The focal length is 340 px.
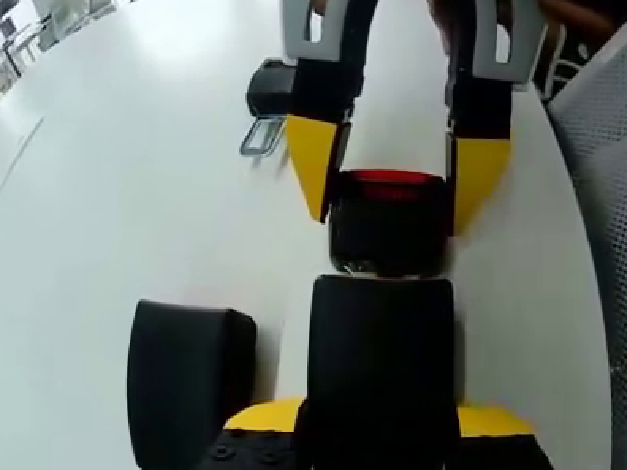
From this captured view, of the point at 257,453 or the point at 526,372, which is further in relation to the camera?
the point at 526,372

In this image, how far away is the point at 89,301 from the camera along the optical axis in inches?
6.11

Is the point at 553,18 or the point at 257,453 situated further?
the point at 553,18

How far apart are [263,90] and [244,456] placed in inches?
7.26

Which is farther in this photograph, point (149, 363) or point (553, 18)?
point (553, 18)

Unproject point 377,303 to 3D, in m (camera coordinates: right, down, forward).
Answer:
(0.019, 0.021, 0.101)

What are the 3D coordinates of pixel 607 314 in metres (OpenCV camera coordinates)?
(0.149, 0.042, 0.121)

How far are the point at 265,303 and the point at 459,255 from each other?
0.288 ft

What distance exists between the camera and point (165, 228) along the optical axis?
16.9 centimetres

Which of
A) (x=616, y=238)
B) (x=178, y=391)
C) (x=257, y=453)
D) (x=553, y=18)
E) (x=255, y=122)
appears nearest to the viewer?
(x=257, y=453)

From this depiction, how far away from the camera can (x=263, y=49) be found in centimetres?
25.1

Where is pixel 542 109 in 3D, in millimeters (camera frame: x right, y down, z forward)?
(151, -88, 178)

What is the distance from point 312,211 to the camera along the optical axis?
0.142m

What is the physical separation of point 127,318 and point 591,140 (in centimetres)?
28.7

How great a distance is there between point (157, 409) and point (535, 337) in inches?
5.98

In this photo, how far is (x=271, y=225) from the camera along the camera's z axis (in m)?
0.160

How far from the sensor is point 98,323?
0.148 meters

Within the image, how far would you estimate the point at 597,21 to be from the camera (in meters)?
0.386

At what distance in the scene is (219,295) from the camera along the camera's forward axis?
0.480ft

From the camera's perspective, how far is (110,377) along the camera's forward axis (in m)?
0.134

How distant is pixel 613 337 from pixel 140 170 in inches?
11.48

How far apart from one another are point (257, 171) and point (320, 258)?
0.064 meters

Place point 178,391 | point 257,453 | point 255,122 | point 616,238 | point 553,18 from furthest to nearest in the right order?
point 553,18 > point 255,122 > point 616,238 > point 178,391 > point 257,453
